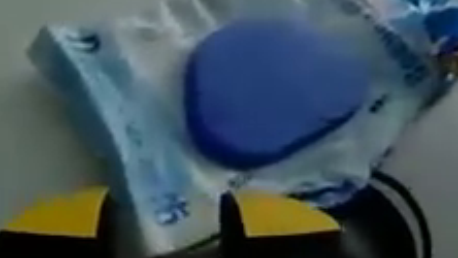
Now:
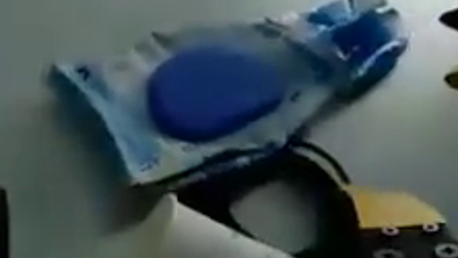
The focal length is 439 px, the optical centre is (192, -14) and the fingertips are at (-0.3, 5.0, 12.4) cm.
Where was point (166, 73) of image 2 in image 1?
[211, 52]
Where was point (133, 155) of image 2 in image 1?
[149, 195]
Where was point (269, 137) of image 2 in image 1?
[345, 169]
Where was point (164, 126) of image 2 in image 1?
[202, 141]
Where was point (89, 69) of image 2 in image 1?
[101, 37]
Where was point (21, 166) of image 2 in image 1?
out of view
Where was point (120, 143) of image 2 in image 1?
[131, 170]
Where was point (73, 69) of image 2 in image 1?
[76, 35]
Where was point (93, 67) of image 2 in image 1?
[107, 34]
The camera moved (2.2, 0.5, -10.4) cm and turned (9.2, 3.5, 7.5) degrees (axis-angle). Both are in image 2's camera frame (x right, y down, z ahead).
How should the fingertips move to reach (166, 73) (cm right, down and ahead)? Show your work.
In image 1: (211, 52)
Lens distortion: small
Without the rotation = (211, 52) rotated by (-9.2, -3.5, -7.5) degrees = (198, 125)
Parallax in y = 125 - 73 = 52 px
Pixels from centre = 125 - (-14) = 139 px
Depth = (focal length * move down - pixels from centre * move ahead) / parallax = (439 * 0.5 - 139 * (-10.4)) / 52 = (219.5 - (-1445.6)) / 52 = 1665.1 / 52 = 32.0 cm
Right of the camera = (x - centre x) * depth / focal length = (166 - 192) * 32.0 / 439 = -1.9 cm
Down from the camera = (y - centre y) * depth / focal length = (73 - (-14)) * 32.0 / 439 = 6.3 cm
Offset = (right, down, depth) - fingertips = (-1.9, 6.3, 32.0) - (-0.3, 5.0, 12.4) = (-1.6, 1.3, 19.6) cm
Is that point where the fingertips would close? no
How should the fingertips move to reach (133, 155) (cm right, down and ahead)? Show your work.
In image 1: (149, 195)
Lens distortion: noticeable, but triangulation still works here
Without the rotation = (149, 195) rotated by (-9.2, -3.5, -7.5) degrees = (152, 297)
Parallax in y = 297 - 155 = 142 px
Pixels from centre = 297 - (-14) = 311 px
Depth = (focal length * move down - pixels from centre * move ahead) / parallax = (439 * 0.5 - 311 * (-10.4)) / 142 = (219.5 - (-3234.4)) / 142 = 3453.9 / 142 = 24.3 cm
Right of the camera ~ -3.5 cm
Down from the camera ~ 10.0 cm
Offset = (right, down, depth) - fingertips = (-3.5, 10.0, 24.3) - (-0.3, 5.0, 12.4) = (-3.2, 5.0, 11.9) cm
Is that point where the fingertips would close? no
